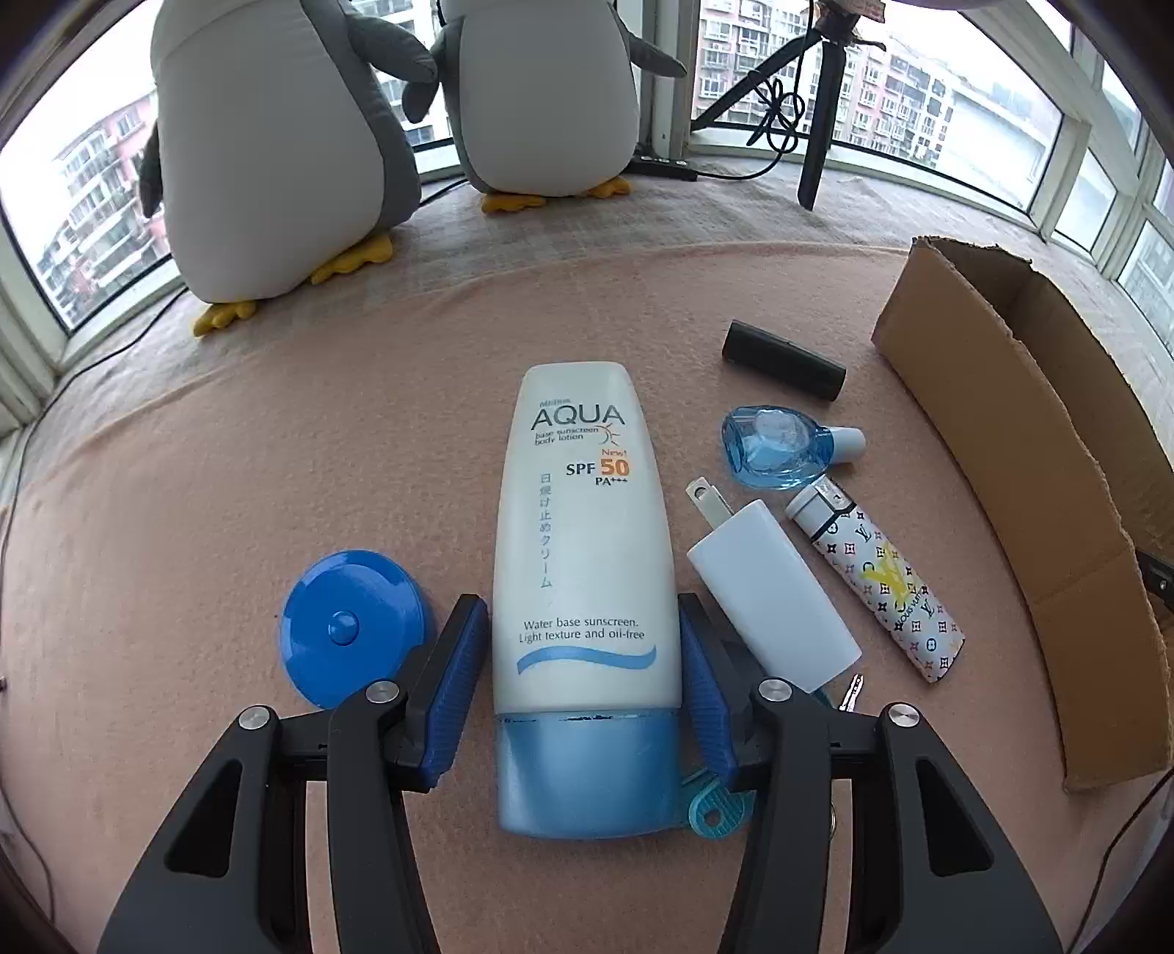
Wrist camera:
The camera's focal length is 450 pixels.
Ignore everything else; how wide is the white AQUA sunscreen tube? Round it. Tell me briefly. The estimated width of the white AQUA sunscreen tube is 0.04 meters.
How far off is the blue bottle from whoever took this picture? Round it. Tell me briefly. The blue bottle has a depth from the camera of 0.14 meters.
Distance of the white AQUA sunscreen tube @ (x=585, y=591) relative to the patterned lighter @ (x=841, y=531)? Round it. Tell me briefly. Straight-line distance, the patterned lighter @ (x=841, y=531) to the white AQUA sunscreen tube @ (x=585, y=591): 0.08 meters.
